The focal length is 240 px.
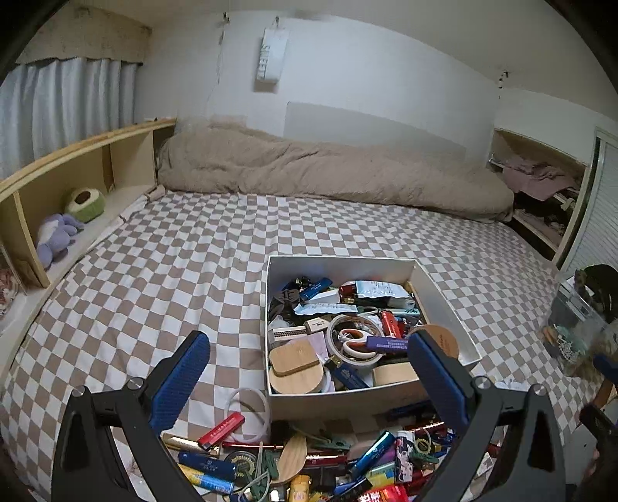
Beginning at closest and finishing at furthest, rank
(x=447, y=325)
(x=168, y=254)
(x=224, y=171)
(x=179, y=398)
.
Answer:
(x=179, y=398) → (x=447, y=325) → (x=168, y=254) → (x=224, y=171)

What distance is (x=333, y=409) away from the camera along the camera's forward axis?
0.254m

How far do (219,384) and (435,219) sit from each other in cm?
106.7

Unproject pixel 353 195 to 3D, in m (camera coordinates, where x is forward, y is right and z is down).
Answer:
(0.983, 0.202, -0.297)

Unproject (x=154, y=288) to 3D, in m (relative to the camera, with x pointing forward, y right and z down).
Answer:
(0.442, -0.333, 0.052)

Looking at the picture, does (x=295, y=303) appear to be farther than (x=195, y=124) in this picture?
No

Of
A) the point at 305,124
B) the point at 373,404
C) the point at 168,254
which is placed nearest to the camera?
the point at 373,404

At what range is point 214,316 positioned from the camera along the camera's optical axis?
16.77 inches

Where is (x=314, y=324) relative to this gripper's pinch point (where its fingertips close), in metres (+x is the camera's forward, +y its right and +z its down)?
(0.214, 0.013, 0.054)

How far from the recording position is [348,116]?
1068 mm

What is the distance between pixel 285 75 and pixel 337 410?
1.322 metres

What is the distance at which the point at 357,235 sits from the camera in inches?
29.72

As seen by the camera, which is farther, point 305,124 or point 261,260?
point 305,124

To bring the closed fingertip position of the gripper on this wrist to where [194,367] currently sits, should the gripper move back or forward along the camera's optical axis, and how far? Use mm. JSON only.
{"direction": "back", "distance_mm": 39}

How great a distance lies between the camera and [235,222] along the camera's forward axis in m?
0.732

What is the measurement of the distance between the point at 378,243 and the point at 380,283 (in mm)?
313

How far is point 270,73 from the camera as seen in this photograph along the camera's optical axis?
83.3 cm

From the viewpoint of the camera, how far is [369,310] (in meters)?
0.408

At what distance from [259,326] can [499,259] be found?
96.0 centimetres

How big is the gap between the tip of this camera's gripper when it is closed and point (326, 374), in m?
0.180

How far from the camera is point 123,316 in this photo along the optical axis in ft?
1.163

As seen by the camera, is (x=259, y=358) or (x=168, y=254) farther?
(x=168, y=254)

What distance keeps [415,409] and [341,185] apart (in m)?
0.885

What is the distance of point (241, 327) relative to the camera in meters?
0.418

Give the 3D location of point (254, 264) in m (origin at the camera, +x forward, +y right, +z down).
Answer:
(0.580, -0.129, 0.000)

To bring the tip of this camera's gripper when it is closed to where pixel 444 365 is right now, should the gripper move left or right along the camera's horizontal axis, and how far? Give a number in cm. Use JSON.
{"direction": "right", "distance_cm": 5.3}

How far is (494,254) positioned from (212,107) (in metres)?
1.523
